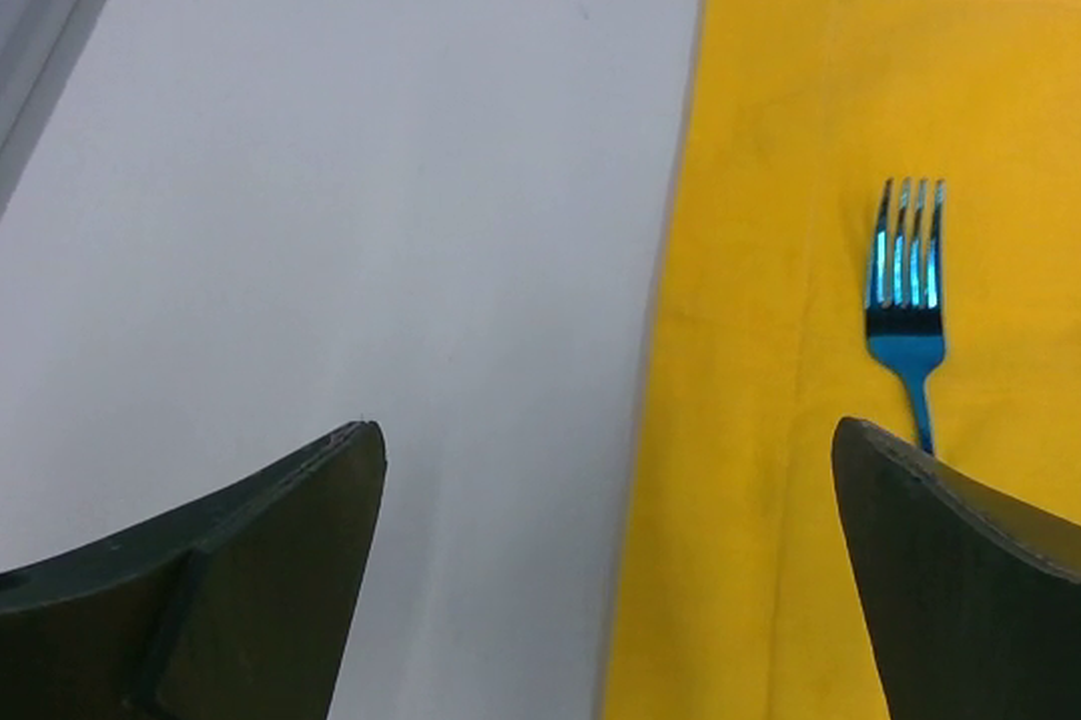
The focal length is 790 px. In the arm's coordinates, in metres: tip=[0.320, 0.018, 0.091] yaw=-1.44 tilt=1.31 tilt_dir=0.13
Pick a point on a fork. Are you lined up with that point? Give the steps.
Fork: at (907, 281)
Where the gripper would land if lowered vertically: (604, 525)
Gap right in the picture ≈ 0.092 m
Gap up in the picture ≈ 0.073 m
Picture right, in the arm's axes = (cos(yaw), sin(yaw)) = (cos(-1.44), sin(-1.44)) = (0.130, -0.991)
Picture up, in the arm's axes = (-sin(yaw), cos(yaw)) = (0.991, 0.130)
Move = gap right × picture right + gap up × picture up = 0.092 × (0.130, -0.991) + 0.073 × (0.991, 0.130) = (0.084, -0.082) m
Target = tip + move = (0.320, 0.018) + (0.084, -0.082) = (0.404, -0.064) m
Distance to move = √(0.084² + (-0.082)²) = 0.117 m
Lined up (within 0.02 m)? 0.117 ≥ 0.02, so no
